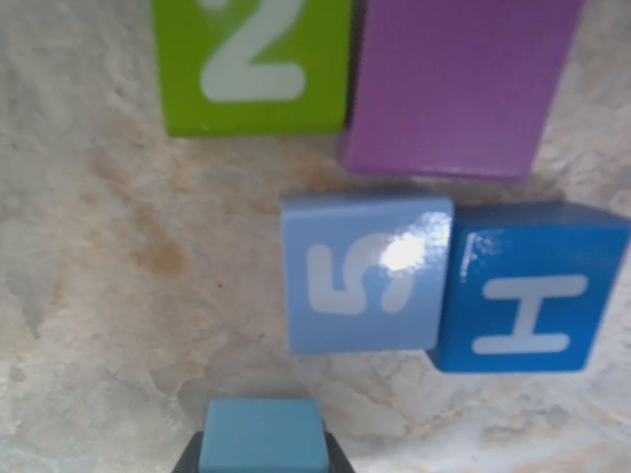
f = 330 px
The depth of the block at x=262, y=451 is 0.07 metres.
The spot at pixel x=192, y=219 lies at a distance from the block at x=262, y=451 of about 0.05 metres.
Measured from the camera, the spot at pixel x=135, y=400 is 0.08 metres away.
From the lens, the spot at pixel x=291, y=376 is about 0.08 metres away.
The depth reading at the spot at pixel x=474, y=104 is 0.05 metres.
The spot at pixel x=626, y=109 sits 0.07 metres from the camera.
